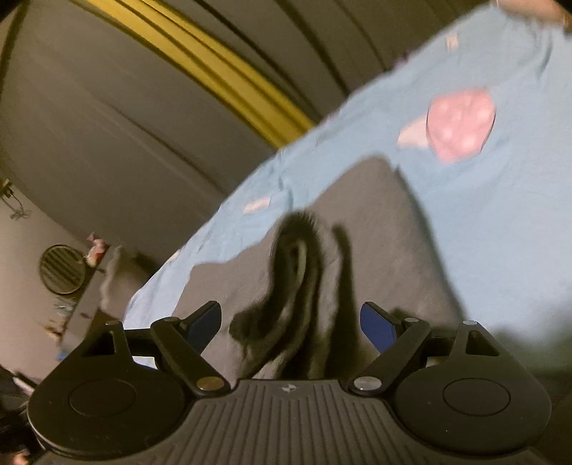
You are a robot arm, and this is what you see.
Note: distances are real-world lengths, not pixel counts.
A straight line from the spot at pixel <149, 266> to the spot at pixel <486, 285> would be 213 cm long.
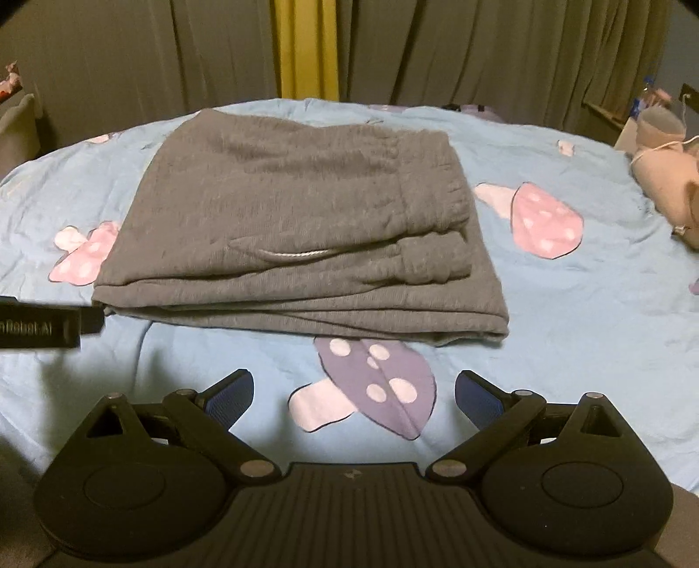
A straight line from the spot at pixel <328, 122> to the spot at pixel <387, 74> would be 78 cm long.
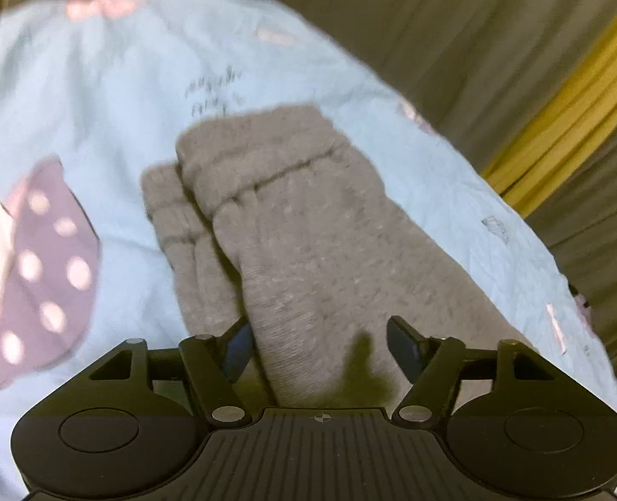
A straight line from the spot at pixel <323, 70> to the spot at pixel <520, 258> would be 39 cm long.
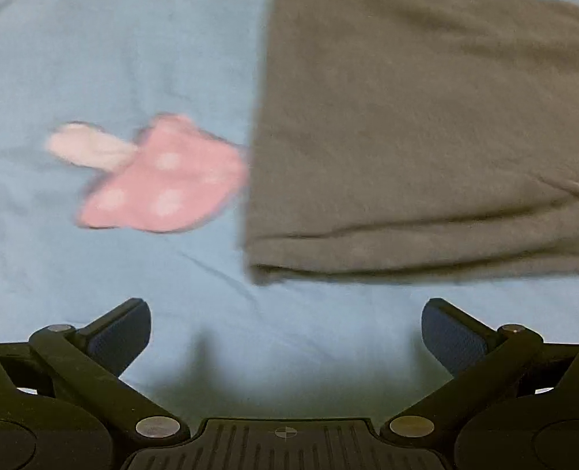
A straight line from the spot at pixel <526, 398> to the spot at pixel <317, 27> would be 22 cm long.
